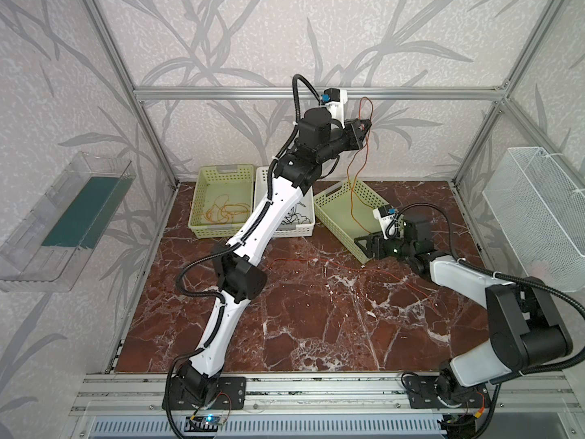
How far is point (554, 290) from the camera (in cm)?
45.4
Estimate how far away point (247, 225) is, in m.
0.588
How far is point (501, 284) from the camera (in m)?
0.490
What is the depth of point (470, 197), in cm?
120.9
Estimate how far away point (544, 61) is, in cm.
84.3
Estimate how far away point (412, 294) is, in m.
0.929
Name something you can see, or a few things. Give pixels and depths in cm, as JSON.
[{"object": "white wire mesh basket", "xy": [567, 244], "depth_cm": 62.5}, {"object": "aluminium base rail", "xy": [508, 393], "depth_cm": 76.3}]
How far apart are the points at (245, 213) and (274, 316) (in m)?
0.395
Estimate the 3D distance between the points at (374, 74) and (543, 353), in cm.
81.9
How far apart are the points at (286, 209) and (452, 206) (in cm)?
82.4
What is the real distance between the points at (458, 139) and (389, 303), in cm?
68.2
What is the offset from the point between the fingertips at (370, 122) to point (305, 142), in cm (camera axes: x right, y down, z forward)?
-16.5, 7.9, -13.6
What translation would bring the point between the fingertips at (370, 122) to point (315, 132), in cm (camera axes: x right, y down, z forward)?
-14.6, 6.6, -16.3
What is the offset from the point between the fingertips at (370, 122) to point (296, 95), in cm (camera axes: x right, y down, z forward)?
-18.2, -0.8, -16.3
